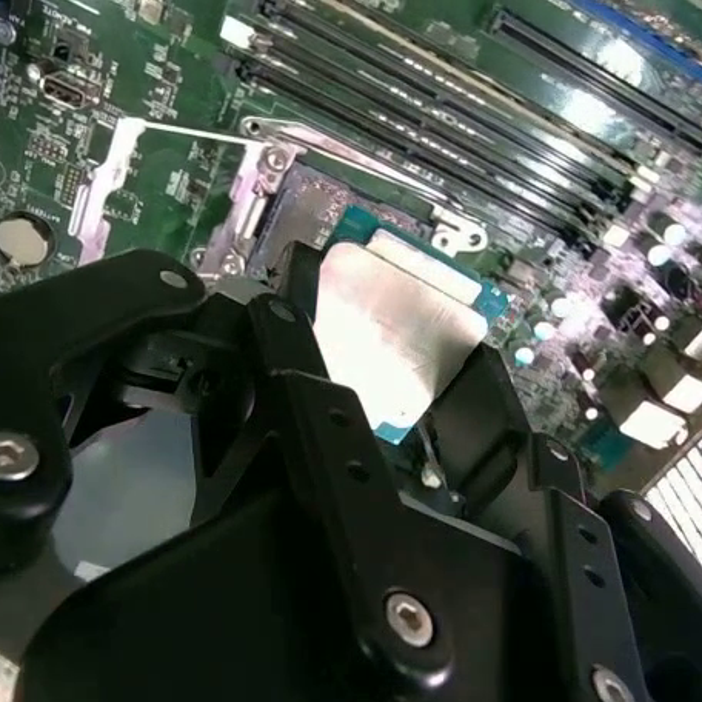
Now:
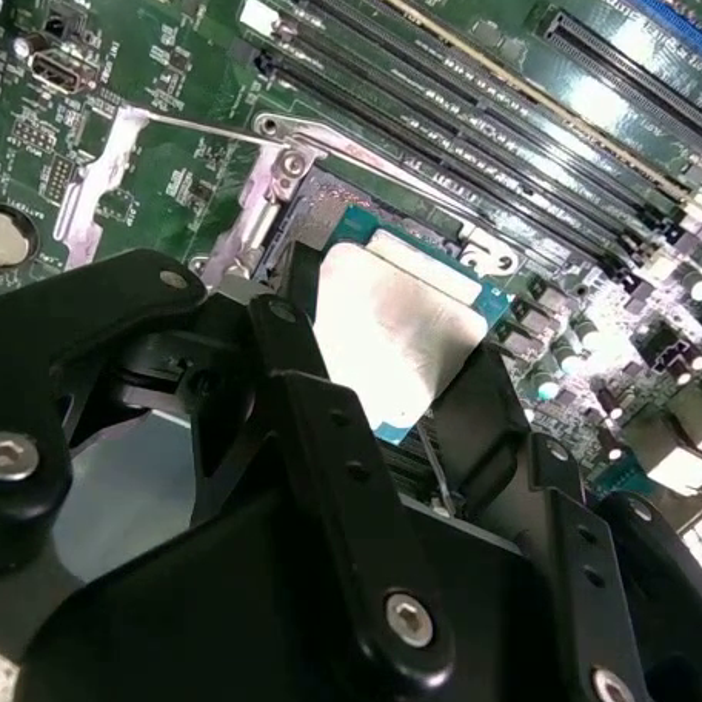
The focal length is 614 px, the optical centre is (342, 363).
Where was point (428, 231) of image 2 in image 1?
[402, 214]
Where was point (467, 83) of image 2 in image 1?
[426, 79]
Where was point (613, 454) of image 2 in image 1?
[590, 414]
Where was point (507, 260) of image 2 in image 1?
[476, 237]
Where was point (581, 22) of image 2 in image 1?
[522, 19]
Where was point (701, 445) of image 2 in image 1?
[668, 400]
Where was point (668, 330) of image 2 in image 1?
[632, 294]
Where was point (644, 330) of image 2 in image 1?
[610, 296]
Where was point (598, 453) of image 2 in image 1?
[577, 415]
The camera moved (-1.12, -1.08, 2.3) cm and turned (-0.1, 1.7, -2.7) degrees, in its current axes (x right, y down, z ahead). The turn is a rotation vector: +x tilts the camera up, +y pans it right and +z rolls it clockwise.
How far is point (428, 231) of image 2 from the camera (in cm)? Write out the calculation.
In image 1: (402, 214)
Lens distortion: small
Without the rotation = (402, 214) rotated by (0.1, -1.7, 2.7) degrees = (391, 216)
Parallax in x = 391 − 428 = -37 px
Pixels from centre = 391 − 342 = 49 px
Depth = (focal length × move right − pixels from centre × move ahead) ÷ parallax = (614 × (-1.12) − 49 × 2.3) ÷ (-37) = (-687.68 − 112.7) ÷ (-37) = -800.38 ÷ (-37) = 21.6 cm
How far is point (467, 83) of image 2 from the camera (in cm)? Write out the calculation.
In image 1: (426, 79)
Lens distortion: small
Without the rotation = (426, 79) rotated by (0.1, -1.7, 2.7) degrees = (421, 83)
Parallax in x = 421 − 467 = -46 px
Pixels from centre = 421 − 342 = 79 px
Depth = (focal length × move right − pixels from centre × move ahead) ÷ parallax = (614 × (-1.12) − 79 × 2.3) ÷ (-46) = (-687.68 − 181.7) ÷ (-46) = -869.38 ÷ (-46) = 18.9 cm
